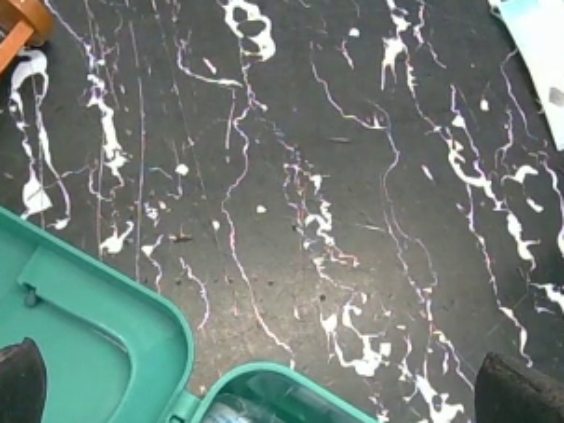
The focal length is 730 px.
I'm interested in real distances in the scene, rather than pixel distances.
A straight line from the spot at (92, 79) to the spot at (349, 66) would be 14.9 cm long.
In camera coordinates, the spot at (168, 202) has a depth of 40.0 cm.
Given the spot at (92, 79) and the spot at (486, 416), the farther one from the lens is the spot at (92, 79).
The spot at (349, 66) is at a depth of 44.2 cm.
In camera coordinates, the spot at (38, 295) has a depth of 28.8 cm.
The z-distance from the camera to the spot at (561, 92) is 46.3 cm.
